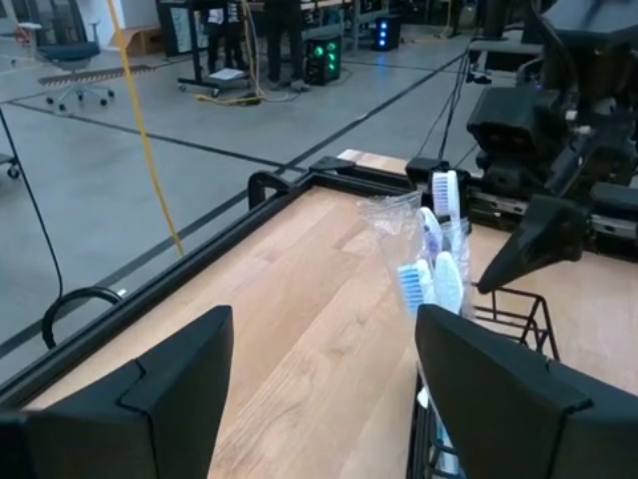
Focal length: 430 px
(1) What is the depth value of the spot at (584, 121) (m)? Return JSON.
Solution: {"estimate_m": 0.33}
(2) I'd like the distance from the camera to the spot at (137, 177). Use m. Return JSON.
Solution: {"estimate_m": 2.70}
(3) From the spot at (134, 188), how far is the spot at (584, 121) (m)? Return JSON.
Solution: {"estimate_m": 2.62}
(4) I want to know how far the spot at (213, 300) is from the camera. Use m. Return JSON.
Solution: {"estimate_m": 0.47}
